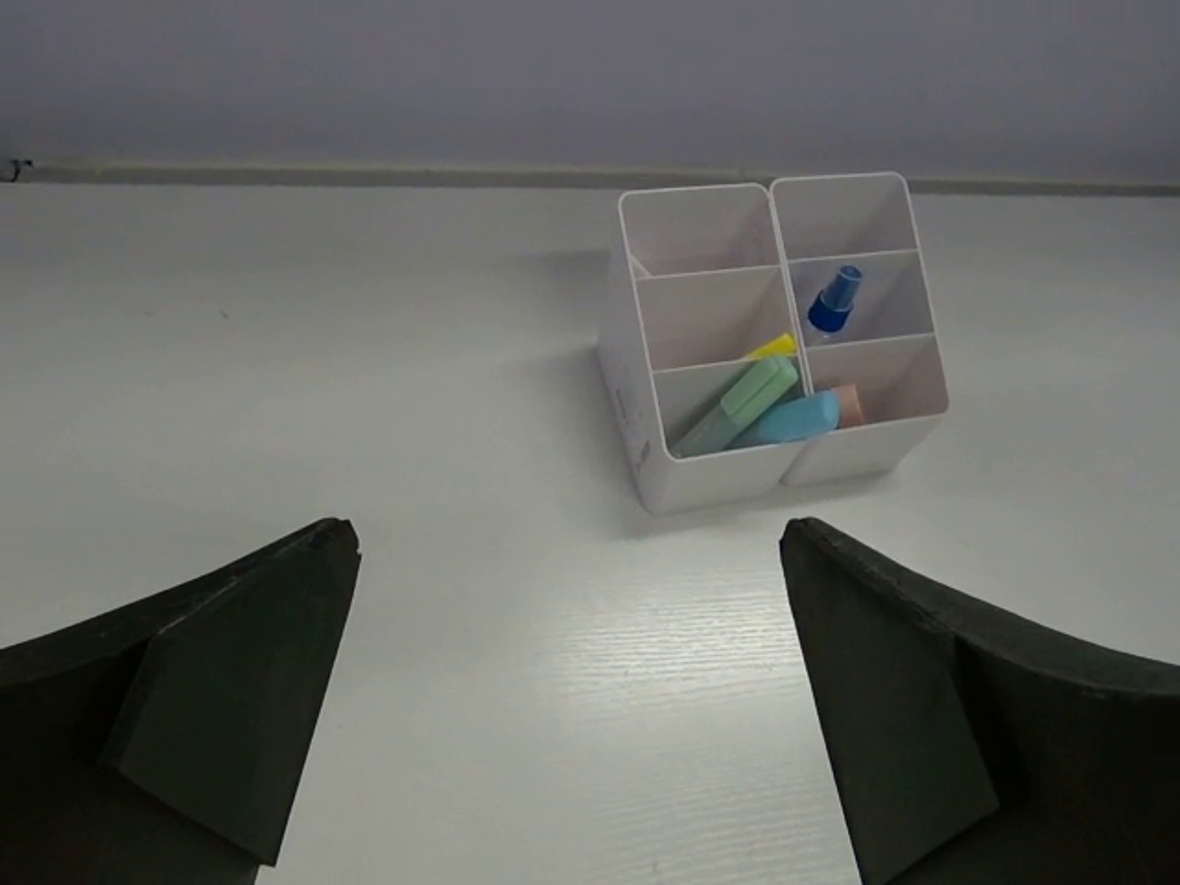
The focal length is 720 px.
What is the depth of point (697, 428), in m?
0.439
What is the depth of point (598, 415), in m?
0.495
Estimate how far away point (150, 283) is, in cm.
50.5
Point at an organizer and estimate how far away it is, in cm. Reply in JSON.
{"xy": [673, 303], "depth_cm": 43.4}
